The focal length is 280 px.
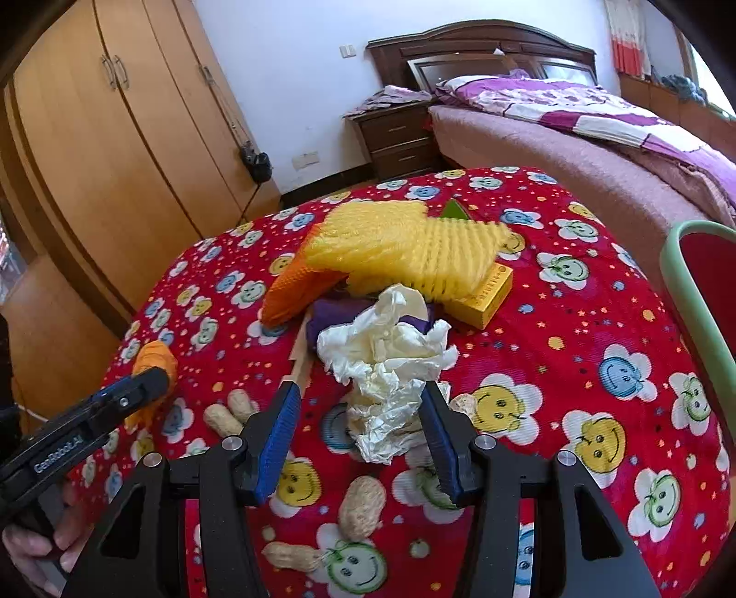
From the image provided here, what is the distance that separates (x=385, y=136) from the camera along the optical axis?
4.500 feet

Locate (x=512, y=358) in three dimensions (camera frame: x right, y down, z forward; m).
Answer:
(0.078, 0.023, 0.131)

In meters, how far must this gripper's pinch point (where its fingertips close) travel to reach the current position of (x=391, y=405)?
0.022

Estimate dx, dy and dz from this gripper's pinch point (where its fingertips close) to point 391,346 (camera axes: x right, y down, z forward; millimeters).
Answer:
(11, -24, -16)

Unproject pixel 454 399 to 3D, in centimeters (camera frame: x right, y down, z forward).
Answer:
(4.1, 3.8, 11.9)

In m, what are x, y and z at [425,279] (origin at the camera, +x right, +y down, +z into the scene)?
(0.029, -0.016, 0.128)

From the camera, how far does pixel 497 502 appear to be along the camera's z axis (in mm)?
52

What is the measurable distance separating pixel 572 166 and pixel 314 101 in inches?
62.11

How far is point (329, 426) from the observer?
5.49 inches

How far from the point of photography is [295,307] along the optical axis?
0.195 metres

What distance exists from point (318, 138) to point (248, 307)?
1803mm

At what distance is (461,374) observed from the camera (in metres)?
0.136

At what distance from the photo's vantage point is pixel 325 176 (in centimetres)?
180.0

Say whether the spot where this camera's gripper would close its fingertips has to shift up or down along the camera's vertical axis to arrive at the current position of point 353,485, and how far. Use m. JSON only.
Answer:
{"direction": "down", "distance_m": 0.036}

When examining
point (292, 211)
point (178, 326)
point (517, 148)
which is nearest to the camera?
point (178, 326)

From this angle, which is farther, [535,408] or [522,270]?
[522,270]

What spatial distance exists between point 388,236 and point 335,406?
0.093 m

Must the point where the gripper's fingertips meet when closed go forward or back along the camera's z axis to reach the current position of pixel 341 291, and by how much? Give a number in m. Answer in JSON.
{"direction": "forward", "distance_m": 0.064}

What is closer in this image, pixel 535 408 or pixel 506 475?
pixel 506 475

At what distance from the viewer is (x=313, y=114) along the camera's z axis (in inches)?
58.43

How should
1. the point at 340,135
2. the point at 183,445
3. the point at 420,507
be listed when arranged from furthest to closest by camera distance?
the point at 340,135
the point at 183,445
the point at 420,507

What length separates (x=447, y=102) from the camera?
48.71 inches

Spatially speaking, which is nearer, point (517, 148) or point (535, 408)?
point (535, 408)

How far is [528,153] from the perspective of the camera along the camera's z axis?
67.8 cm

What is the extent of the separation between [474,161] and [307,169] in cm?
115.2

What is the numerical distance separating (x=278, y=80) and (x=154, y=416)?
1936mm

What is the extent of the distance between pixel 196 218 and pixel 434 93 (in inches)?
59.03
